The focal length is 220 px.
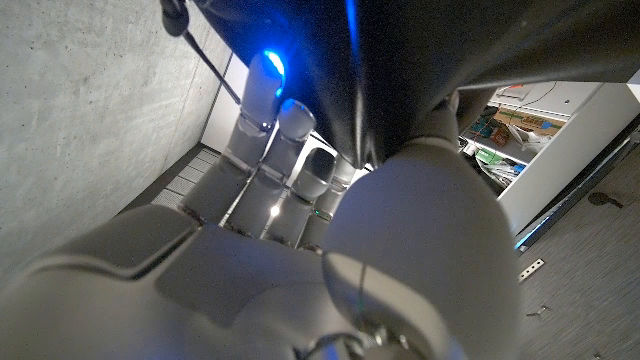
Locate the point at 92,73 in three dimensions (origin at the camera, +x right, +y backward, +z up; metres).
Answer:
(-0.648, -0.644, 0.301)

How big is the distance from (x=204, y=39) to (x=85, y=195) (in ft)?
3.259

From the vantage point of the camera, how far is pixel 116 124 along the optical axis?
2.818 ft

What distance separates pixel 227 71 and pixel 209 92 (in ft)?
1.121

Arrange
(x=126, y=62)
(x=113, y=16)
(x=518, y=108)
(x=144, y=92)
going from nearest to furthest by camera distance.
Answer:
(x=113, y=16)
(x=126, y=62)
(x=144, y=92)
(x=518, y=108)

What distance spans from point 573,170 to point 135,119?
9.721ft

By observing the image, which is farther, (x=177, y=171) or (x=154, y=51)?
(x=177, y=171)

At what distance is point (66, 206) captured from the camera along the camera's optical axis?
0.792 meters

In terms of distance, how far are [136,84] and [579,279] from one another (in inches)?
114.88

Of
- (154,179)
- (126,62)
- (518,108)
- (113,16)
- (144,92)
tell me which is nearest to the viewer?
(113,16)

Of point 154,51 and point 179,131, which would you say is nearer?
point 154,51

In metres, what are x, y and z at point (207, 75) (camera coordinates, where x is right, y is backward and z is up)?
(-0.818, -1.676, 0.769)

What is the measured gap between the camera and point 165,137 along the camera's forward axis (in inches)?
55.28

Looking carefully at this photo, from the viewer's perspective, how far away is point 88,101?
676 mm

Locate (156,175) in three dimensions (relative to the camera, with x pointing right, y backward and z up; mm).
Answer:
(-1136, -1583, 66)

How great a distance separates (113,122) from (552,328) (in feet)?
9.409

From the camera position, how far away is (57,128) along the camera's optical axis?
614mm

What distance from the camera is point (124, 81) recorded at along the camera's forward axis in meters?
0.794

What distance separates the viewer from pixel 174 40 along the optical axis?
99.3 centimetres

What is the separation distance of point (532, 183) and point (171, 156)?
2802mm

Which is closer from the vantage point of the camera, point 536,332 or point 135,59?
point 135,59

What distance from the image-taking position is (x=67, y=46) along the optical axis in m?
0.538

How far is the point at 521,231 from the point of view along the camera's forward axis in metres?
1.967
